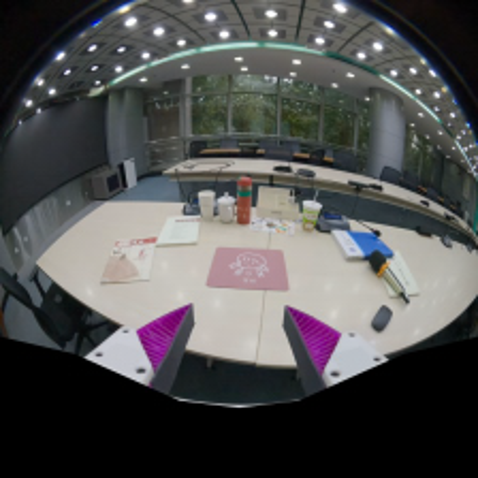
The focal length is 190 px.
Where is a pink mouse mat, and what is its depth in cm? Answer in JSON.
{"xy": [248, 267], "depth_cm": 64.0}
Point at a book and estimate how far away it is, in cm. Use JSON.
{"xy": [133, 261], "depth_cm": 64.4}
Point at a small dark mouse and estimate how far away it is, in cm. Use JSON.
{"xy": [383, 319], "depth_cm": 39.1}
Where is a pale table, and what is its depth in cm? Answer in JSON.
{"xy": [214, 321], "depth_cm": 45.8}
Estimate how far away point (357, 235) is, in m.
0.78
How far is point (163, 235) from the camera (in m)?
0.79
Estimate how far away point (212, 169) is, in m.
2.02
